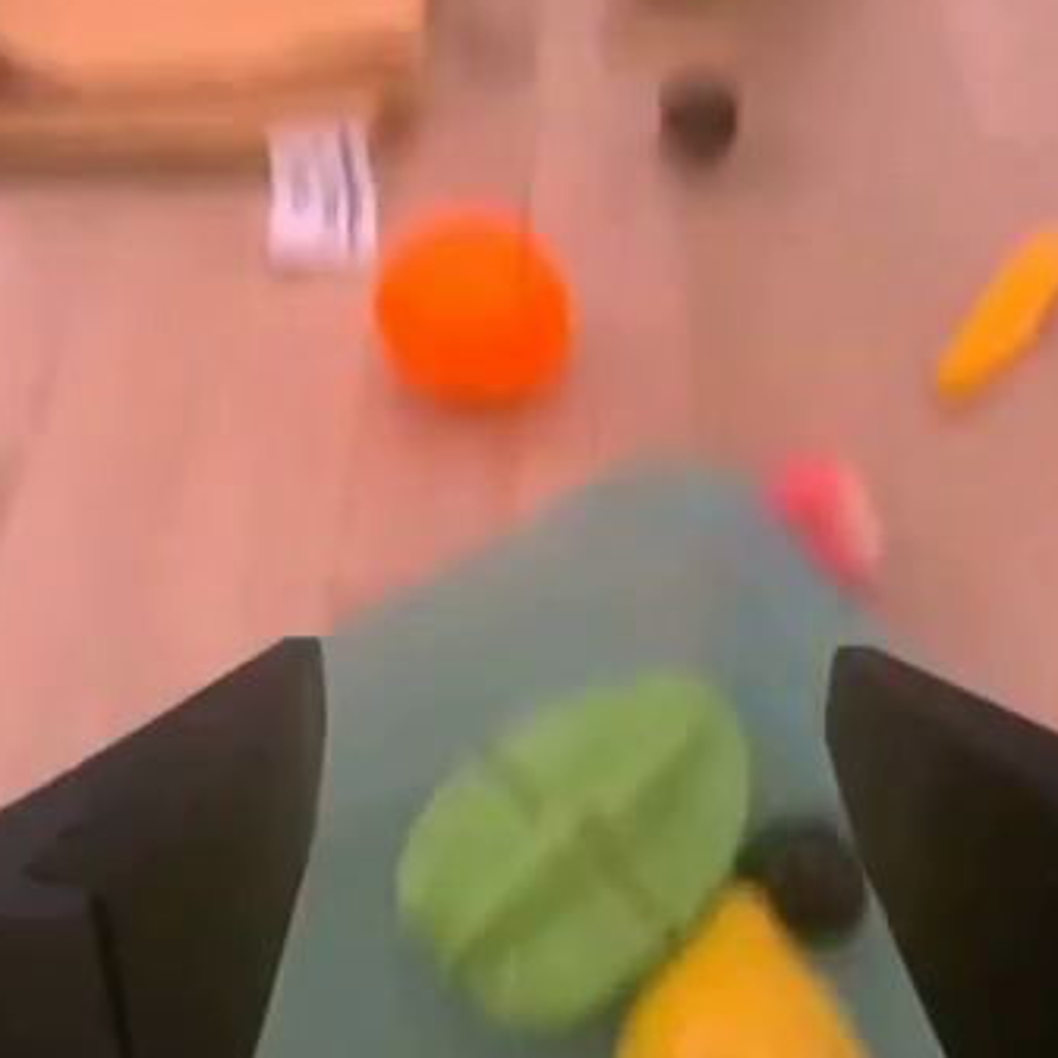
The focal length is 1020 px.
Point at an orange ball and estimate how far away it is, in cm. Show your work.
Location: (473, 294)
Edge pixels: (376, 310), (568, 310)
Apparent size = 568 - 376 = 192 px
Real size ≈ 5.1 cm
Distance from the camera = focal length * real size / apparent size = 1020 * 5.1 / 192 = 27.1 cm
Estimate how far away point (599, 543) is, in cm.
25.7
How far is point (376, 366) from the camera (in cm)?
29.2
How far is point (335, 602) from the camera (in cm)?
25.5
